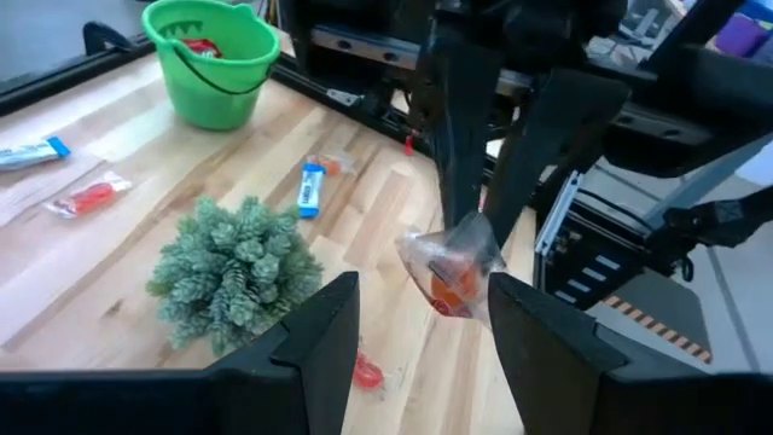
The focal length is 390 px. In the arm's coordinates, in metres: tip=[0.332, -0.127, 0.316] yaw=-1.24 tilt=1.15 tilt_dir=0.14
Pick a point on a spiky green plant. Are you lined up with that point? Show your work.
Spiky green plant: at (237, 272)
Spot straight below the gripper: below the image
Error right in the image ≈ -0.062 m
Error up in the image ≈ 0.123 m
Image right, in the arm's axes = (cos(yaw), sin(yaw)) = (cos(-1.24), sin(-1.24)) = (0.325, -0.946)
Image up, in the arm's axes = (-sin(yaw), cos(yaw)) = (0.946, 0.325)
Move = error right * image right + error up * image up = -0.062 * (0.325, -0.946) + 0.123 * (0.946, 0.325) = (0.096, 0.099) m
Target = tip + move = (0.332, -0.127) + (0.096, 0.099) = (0.428, -0.028) m
Length of the move = sqrt(0.096^2 + 0.099^2) = 0.138 m
Lined up (within 0.02 m)? 0.138 >= 0.02, so no
